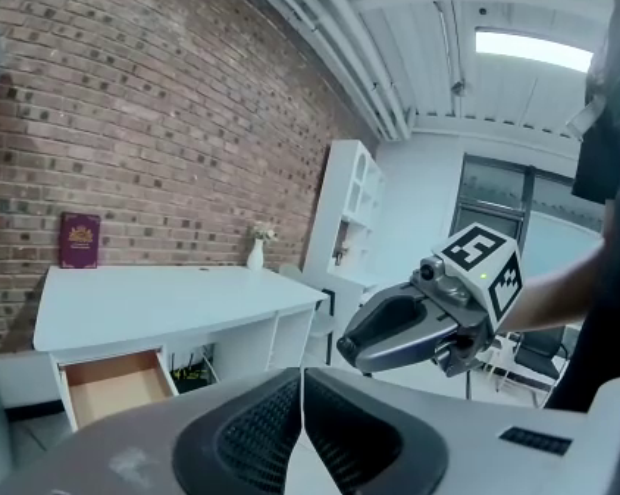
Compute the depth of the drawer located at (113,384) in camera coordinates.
~0.456 metres
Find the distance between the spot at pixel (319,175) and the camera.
~1.979 metres
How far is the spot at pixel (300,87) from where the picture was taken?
~1.507 metres
